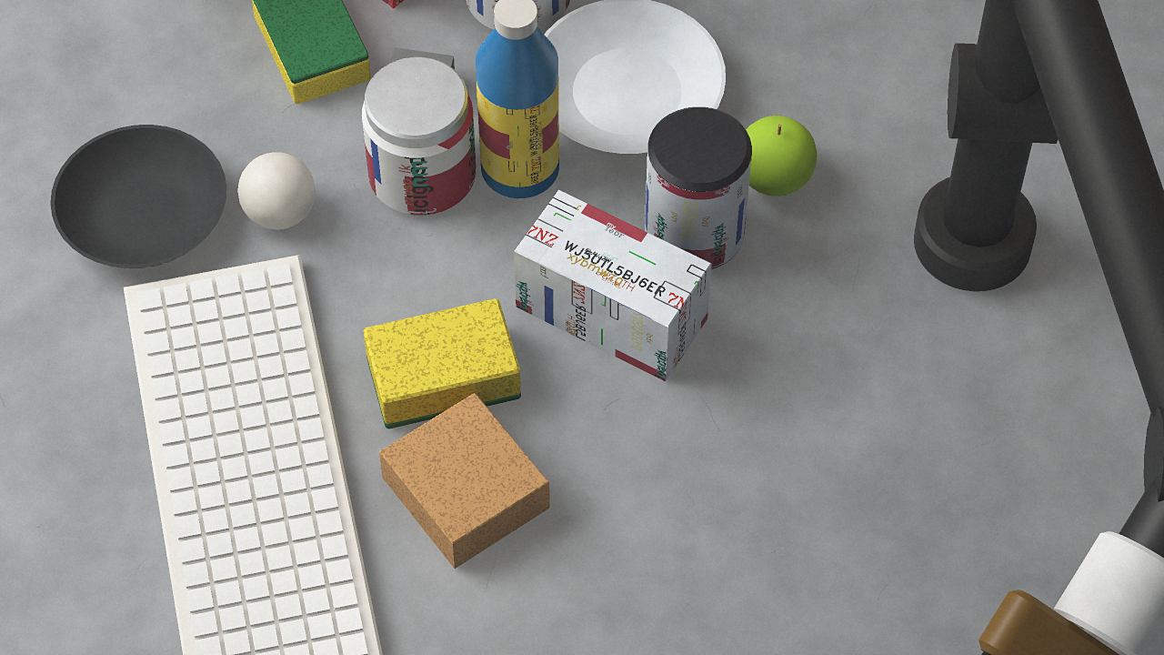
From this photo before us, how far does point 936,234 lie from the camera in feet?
6.395

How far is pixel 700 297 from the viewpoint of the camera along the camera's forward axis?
74.98 inches

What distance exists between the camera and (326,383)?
6.256ft

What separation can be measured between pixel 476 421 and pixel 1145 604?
49.9cm

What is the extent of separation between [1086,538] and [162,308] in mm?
676

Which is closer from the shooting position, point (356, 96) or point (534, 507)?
point (534, 507)

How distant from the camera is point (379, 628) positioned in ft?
5.963

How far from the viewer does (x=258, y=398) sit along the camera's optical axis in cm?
189.4

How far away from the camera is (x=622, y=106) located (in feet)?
6.723

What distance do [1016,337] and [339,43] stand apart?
556mm

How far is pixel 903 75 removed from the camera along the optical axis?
6.795 ft

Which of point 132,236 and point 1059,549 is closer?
point 1059,549

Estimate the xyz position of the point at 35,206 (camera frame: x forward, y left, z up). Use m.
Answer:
(2.003, 0.407, 0.090)

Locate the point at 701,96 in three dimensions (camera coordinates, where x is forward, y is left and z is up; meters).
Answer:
(2.042, -0.091, 0.175)

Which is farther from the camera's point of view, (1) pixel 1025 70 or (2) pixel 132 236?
(2) pixel 132 236

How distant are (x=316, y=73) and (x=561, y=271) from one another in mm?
283

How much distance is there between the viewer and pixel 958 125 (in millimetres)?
1811
